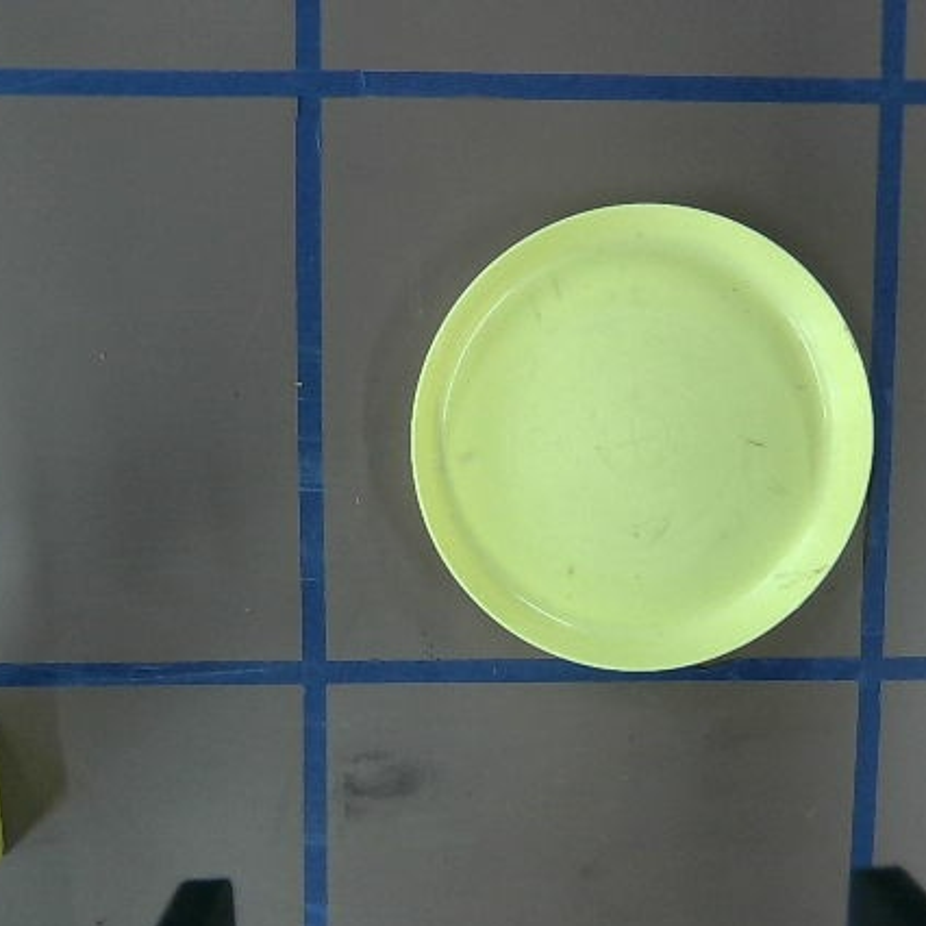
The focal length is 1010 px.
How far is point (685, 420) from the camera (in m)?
0.416
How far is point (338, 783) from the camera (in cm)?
43.0
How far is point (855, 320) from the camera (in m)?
0.417
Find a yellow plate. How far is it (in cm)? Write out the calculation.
Pixel: (644, 429)
Opposite edges: (641, 205), (641, 668)
Size in the image = 668 - 205 = 463 px
True size ≈ 18.6 cm
Distance from the camera = focal length * true size / size in the image = 1010 * 18.6 / 463 = 40.6 cm
